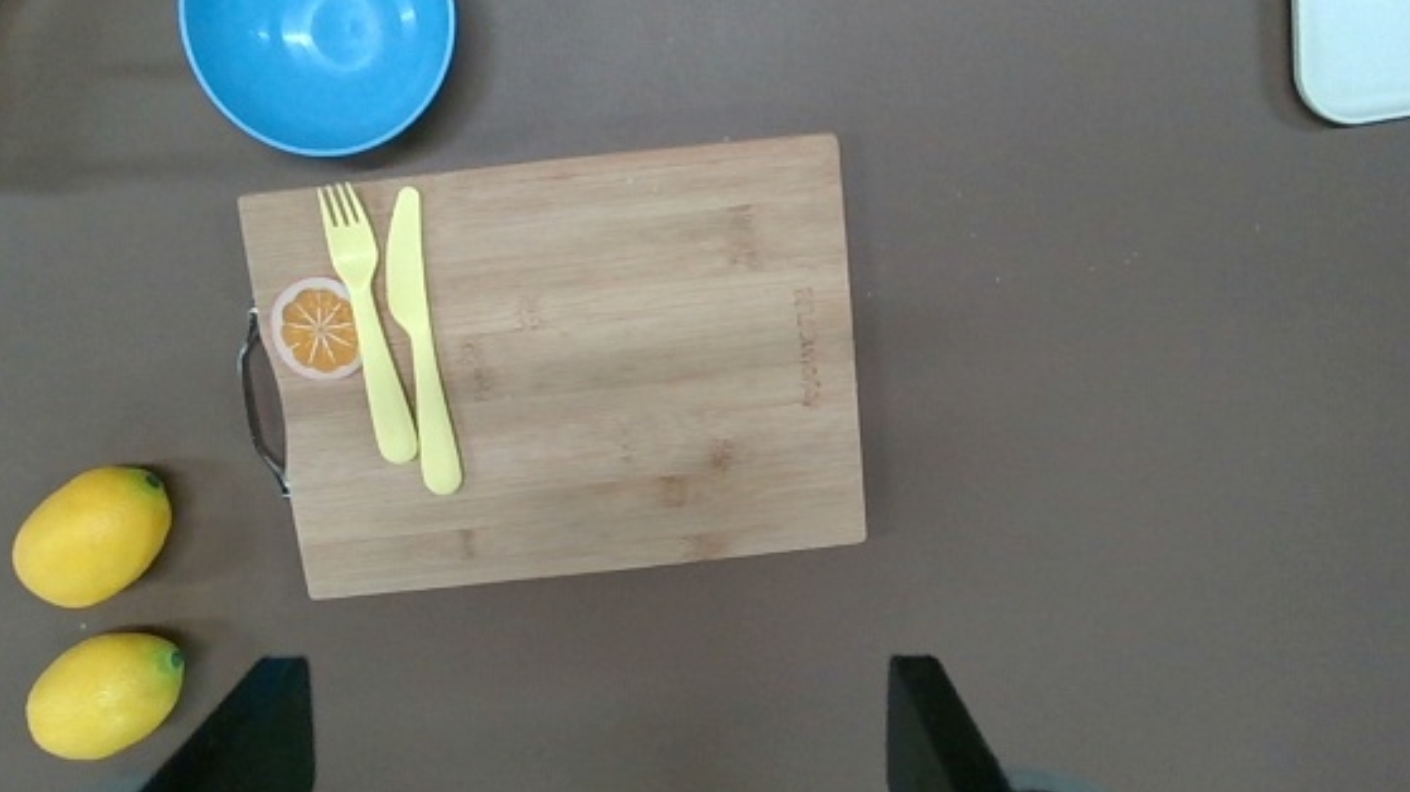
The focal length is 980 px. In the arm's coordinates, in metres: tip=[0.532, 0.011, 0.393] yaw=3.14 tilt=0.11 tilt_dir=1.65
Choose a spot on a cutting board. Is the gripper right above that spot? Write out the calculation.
Cutting board: at (641, 311)
Spot straight below the gripper: (638, 281)
Error right in the image ≈ 0.001 m
Error up in the image ≈ -0.017 m
Image right, in the arm's axes = (cos(yaw), sin(yaw)) = (cos(3.14), sin(3.14)) = (-1.000, 0.002)
Image up, in the arm's axes = (-sin(yaw), cos(yaw)) = (-0.002, -1.000)
Move = error right × image right + error up × image up = 0.001 × (-1.000, 0.002) + (-0.017) × (-0.002, -1.000) = (-0.001, 0.017) m
Target = tip + move = (0.532, 0.011) + (-0.001, 0.017) = (0.531, 0.028) m
Distance to move = √((-0.001)² + 0.017²) = 0.017 m
Lined up (within 0.02 m)? 0.017 < 0.02, so yes
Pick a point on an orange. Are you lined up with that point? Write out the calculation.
Orange: at (316, 336)
Spot straight below the gripper: (638, 281)
Error right in the image ≈ -0.179 m
Error up in the image ≈ -0.025 m
Image right, in the arm's axes = (cos(yaw), sin(yaw)) = (cos(3.14), sin(3.14)) = (-1.000, 0.002)
Image up, in the arm's axes = (-sin(yaw), cos(yaw)) = (-0.002, -1.000)
Move = error right × image right + error up × image up = -0.179 × (-1.000, 0.002) + (-0.025) × (-0.002, -1.000) = (0.179, 0.025) m
Target = tip + move = (0.532, 0.011) + (0.179, 0.025) = (0.711, 0.036) m
Distance to move = √(0.179² + 0.025²) = 0.181 m
Lined up (within 0.02 m)? 0.181 ≥ 0.02, so no
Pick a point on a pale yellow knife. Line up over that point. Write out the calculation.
Pale yellow knife: at (407, 261)
Spot straight below the gripper: (638, 281)
Error right in the image ≈ -0.126 m
Error up in the image ≈ 0.015 m
Image right, in the arm's axes = (cos(yaw), sin(yaw)) = (cos(3.14), sin(3.14)) = (-1.000, 0.002)
Image up, in the arm's axes = (-sin(yaw), cos(yaw)) = (-0.002, -1.000)
Move = error right × image right + error up × image up = -0.126 × (-1.000, 0.002) + 0.015 × (-0.002, -1.000) = (0.126, -0.015) m
Target = tip + move = (0.532, 0.011) + (0.126, -0.015) = (0.658, -0.004) m
Distance to move = √(0.126² + (-0.015)²) = 0.127 m
Lined up before moving (within 0.02 m)? 0.127 ≥ 0.02, so no
